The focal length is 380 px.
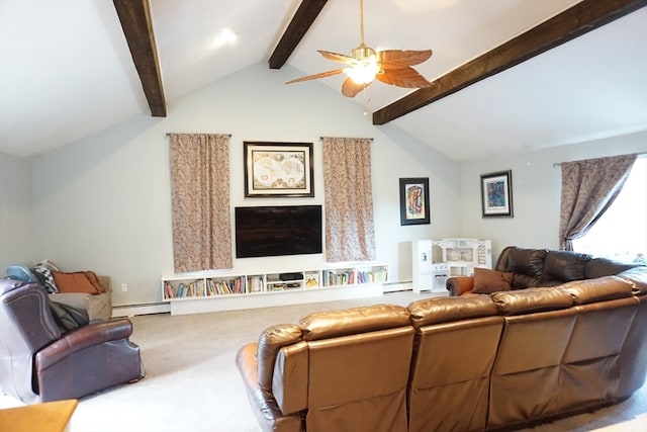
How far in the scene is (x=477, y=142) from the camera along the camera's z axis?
614cm

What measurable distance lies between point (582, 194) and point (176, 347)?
5.27 m

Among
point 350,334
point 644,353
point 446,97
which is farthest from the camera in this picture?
point 446,97

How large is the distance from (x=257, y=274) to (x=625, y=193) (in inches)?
197

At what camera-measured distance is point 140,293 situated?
5.61 metres

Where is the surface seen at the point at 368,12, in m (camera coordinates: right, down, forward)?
(0.48, -2.19, 4.11)

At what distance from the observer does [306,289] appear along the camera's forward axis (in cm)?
610

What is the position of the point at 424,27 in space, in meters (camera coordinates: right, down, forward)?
(1.08, -2.01, 4.09)

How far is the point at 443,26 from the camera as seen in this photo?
13.1 feet

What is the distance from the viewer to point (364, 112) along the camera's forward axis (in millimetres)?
6656

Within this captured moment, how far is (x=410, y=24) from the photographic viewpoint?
13.5ft

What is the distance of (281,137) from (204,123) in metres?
1.20

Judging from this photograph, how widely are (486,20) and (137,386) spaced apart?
4.61m

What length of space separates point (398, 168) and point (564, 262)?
3.22m

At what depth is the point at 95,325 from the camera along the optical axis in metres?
3.16

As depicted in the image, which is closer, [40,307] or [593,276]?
[40,307]

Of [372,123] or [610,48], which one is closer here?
[610,48]

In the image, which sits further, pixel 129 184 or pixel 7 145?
pixel 129 184

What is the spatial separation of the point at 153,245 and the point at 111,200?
86cm

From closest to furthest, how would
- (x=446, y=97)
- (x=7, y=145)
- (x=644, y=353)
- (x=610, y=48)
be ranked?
(x=644, y=353) < (x=610, y=48) < (x=7, y=145) < (x=446, y=97)

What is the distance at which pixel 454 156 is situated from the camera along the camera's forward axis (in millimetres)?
7012

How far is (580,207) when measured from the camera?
4.91 meters

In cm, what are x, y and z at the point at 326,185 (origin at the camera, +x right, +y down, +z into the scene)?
(4, -51, 636)
